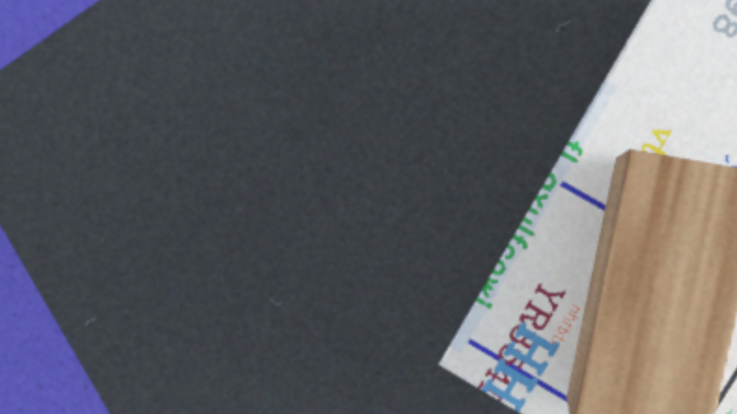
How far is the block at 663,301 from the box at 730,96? 2.2in.
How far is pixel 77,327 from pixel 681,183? 9.2in.
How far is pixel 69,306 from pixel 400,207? 5.2in.
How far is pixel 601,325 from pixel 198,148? 7.1in.
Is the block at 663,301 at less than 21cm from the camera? Yes.
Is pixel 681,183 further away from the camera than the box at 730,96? No.
